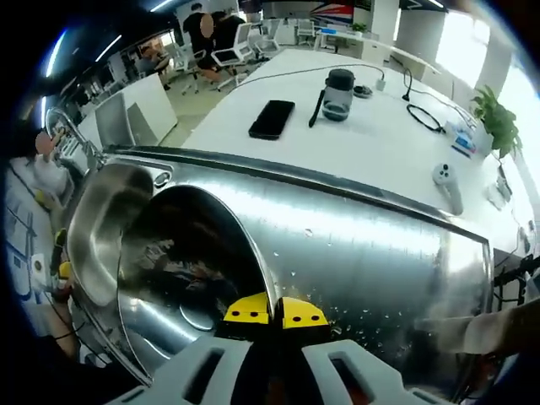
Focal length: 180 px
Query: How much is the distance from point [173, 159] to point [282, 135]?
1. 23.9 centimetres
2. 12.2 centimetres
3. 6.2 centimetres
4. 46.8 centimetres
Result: 1. 23.9 centimetres
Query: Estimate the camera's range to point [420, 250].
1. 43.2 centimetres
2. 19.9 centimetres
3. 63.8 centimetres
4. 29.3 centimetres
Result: 2. 19.9 centimetres
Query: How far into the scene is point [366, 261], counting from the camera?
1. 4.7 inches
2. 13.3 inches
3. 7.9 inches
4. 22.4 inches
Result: 3. 7.9 inches
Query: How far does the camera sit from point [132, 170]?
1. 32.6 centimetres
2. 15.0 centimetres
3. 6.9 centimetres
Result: 1. 32.6 centimetres
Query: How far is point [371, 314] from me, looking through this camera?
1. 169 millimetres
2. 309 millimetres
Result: 1. 169 millimetres
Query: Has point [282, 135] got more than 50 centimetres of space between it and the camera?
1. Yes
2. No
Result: 2. No
